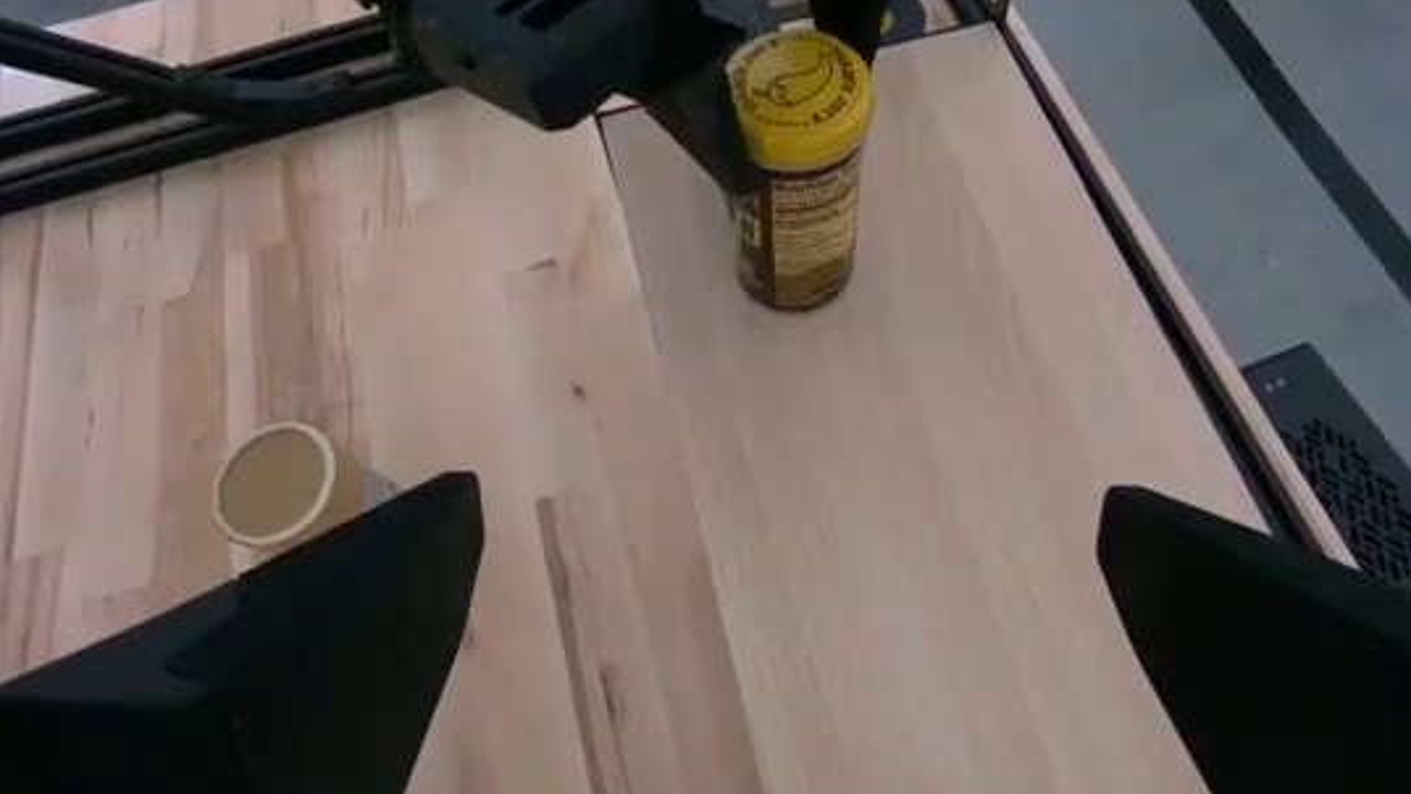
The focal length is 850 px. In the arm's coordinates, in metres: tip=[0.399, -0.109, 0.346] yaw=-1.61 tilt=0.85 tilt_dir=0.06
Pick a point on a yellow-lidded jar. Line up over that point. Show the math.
Yellow-lidded jar: pixel (797, 72)
Where the gripper would land: (814, 706)
Offset right in the picture: about 0.005 m
Offset up in the picture: about 0.173 m
Picture right, in the arm's axes = (cos(yaw), sin(yaw)) = (cos(-1.61), sin(-1.61)) = (-0.039, -0.999)
Picture up, in the arm's axes = (-sin(yaw), cos(yaw)) = (0.999, -0.039)
Move = offset right * picture right + offset up * picture up = 0.005 * (-0.039, -0.999) + 0.173 * (0.999, -0.039) = (0.173, -0.012) m
New position = tip + move = (0.399, -0.109) + (0.173, -0.012) = (0.572, -0.121) m
Length of the move = sqrt(0.173^2 + (-0.012)^2) = 0.173 m
Lined up already (within 0.02 m)? 0.173 >= 0.02, so no
